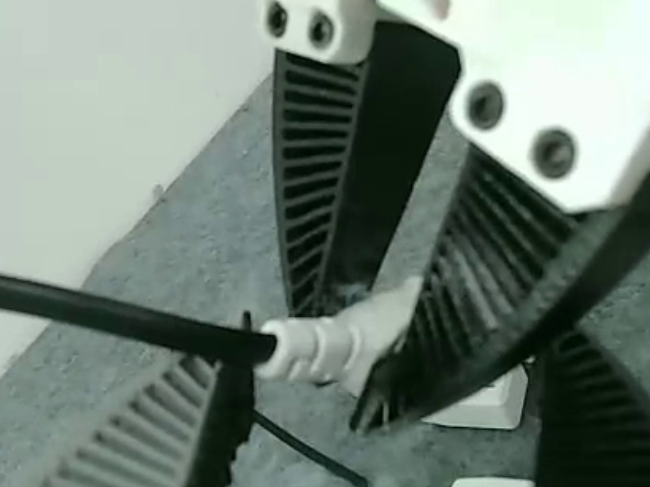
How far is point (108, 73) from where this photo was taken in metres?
0.586

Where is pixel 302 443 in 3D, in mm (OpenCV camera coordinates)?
(-11, 99, 362)

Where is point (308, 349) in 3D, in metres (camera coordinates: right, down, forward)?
(-0.003, 0.017, 0.116)

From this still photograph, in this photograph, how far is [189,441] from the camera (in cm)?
9.1

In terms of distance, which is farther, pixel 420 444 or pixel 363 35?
pixel 420 444

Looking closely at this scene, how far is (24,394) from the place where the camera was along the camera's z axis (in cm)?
51.8

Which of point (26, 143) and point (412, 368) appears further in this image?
point (26, 143)

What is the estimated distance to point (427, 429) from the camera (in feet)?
1.093

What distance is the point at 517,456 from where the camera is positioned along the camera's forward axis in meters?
0.303

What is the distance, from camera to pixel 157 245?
0.587 metres

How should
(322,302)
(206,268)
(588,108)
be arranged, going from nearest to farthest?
(588,108) < (322,302) < (206,268)

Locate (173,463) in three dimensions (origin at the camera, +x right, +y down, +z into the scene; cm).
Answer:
(-1.8, 2.6, 8.8)

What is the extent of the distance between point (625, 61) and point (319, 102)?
56mm

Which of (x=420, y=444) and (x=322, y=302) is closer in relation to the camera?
(x=322, y=302)

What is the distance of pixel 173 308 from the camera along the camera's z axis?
50.6 cm

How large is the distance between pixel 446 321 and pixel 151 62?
1.866 feet

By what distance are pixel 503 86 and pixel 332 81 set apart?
40 mm

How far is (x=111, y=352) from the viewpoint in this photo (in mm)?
504

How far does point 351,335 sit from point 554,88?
0.059m

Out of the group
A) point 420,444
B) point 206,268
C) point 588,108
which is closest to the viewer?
point 588,108

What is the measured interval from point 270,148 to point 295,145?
19.88 inches

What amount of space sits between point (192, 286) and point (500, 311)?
43.9cm

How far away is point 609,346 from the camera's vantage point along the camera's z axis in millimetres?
319
